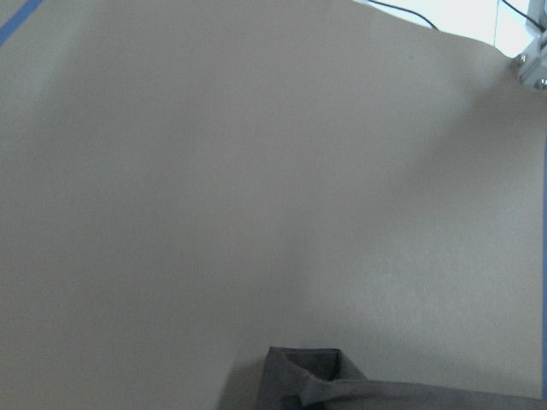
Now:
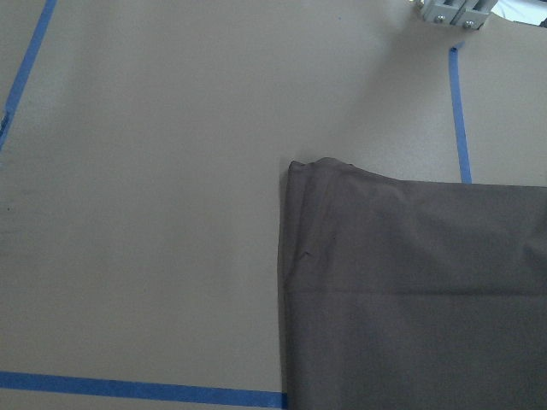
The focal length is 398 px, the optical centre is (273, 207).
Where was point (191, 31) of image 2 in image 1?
[217, 34]
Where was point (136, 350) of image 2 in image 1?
out of view
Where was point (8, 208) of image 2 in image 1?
out of view
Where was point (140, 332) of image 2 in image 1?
out of view
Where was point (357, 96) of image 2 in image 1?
[413, 159]
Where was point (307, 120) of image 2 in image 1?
[337, 177]
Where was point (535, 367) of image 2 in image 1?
out of view
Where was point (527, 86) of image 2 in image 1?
out of view
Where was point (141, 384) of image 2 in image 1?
out of view
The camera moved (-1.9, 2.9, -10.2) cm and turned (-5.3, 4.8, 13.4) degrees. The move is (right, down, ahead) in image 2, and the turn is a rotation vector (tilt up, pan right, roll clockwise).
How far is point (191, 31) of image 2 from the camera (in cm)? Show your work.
Match in image 1: (217, 34)
Lens distortion: small
Corrected for the turn = (217, 34) rotated by (5.3, -4.8, -13.4) degrees = (134, 8)
Parallax in x = 134 - 191 = -57 px
Pixels from centre = 134 - 273 = -139 px
Depth = (focal length · move right - pixels from centre · move ahead) / parallax = (398 · (-1.9) - (-139) · (-10.2)) / (-57) = (-756.2 - 1417.8) / (-57) = -2174 / (-57) = 38.1 cm
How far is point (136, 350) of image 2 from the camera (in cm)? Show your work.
Match in image 1: out of view, so can't triangulate
Estimated depth ≈ 27.4 cm
